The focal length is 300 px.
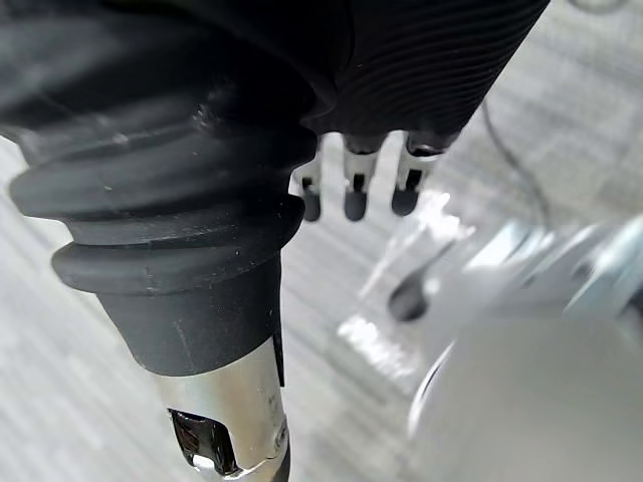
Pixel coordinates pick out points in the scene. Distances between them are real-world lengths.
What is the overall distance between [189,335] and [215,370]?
0.014 m

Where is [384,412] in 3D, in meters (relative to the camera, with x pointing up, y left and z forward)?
(-0.297, -0.131, 0.575)

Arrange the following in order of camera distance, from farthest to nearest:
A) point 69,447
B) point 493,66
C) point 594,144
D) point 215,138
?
point 69,447, point 594,144, point 493,66, point 215,138

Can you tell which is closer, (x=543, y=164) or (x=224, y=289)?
(x=224, y=289)

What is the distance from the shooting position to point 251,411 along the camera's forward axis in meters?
0.096

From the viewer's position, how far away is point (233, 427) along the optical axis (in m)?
0.094

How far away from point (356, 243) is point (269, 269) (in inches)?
20.13

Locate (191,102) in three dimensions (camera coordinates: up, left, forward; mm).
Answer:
(25, 20, 50)

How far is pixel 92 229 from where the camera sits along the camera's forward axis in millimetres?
62

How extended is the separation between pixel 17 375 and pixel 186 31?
1141mm

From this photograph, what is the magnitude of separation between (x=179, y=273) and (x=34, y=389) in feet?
3.516

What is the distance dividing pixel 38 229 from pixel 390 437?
968mm

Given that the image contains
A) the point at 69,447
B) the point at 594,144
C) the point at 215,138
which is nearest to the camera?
the point at 215,138

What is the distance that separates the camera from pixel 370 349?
58.0cm

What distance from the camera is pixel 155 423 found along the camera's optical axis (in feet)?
2.326

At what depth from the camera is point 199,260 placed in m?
0.064

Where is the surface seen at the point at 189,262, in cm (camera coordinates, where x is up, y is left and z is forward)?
(-0.2, 2.6, 6.3)

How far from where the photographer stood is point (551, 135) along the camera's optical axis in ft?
1.665

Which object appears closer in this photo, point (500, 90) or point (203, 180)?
point (203, 180)

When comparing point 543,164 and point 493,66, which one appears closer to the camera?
point 493,66

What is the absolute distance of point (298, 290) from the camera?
0.609 m

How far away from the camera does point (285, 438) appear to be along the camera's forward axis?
0.120 metres
